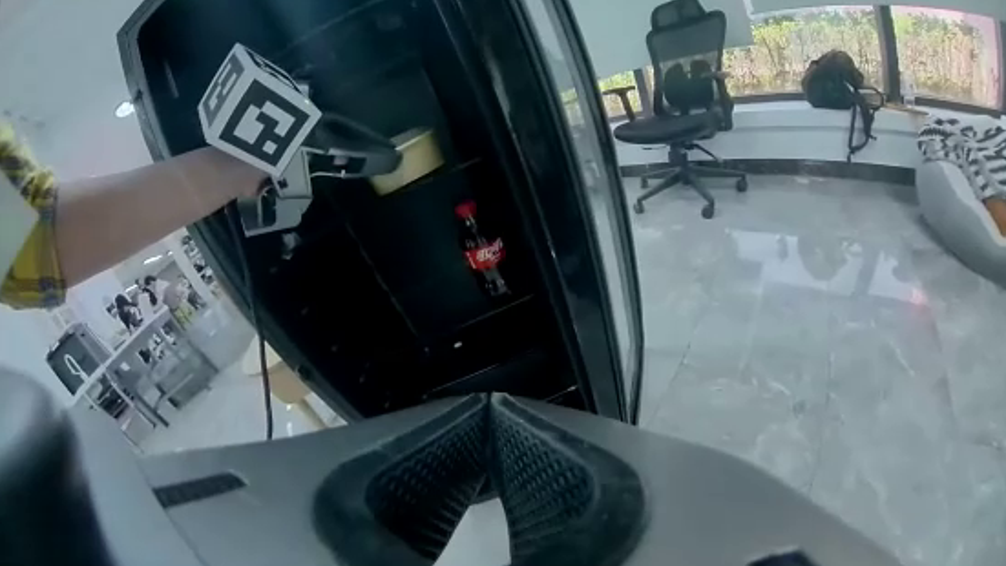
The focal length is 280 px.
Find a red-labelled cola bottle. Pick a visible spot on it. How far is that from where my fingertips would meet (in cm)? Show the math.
Where the fingertips would meet: at (477, 396), depth: about 10.7 cm
Red-labelled cola bottle: at (484, 251), depth: about 38.2 cm
Ahead = object depth - fingertip depth = 38.2 - 10.7 = 27.5 cm
Right of the fingertips: about -0.7 cm
Down from the fingertips: about -7.5 cm
Distance = sqrt(ahead^2 + right^2 + down^2) = sqrt(27.5^2 + (-0.7)^2 + (-7.5)^2) = 28.5 cm
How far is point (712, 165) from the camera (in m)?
1.273
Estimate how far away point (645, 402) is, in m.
0.614
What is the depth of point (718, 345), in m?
0.635
